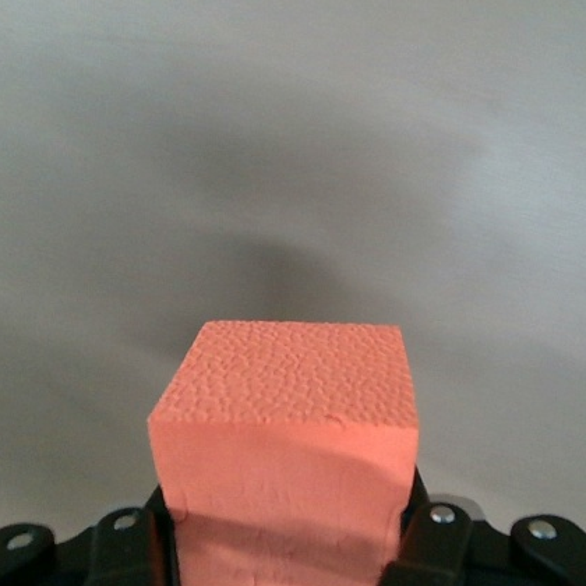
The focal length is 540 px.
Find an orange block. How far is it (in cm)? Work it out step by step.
Position in the image: (283, 429)
Opposite edges: (155, 461), (415, 461)
Size in pixels = 415 - 155 = 260 px
Actual size ≈ 5.6 cm
Depth = focal length * actual size / size in pixels = 540 * 5.6 / 260 = 11.6 cm
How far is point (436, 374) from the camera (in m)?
0.272
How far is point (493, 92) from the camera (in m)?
0.243
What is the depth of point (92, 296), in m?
0.290
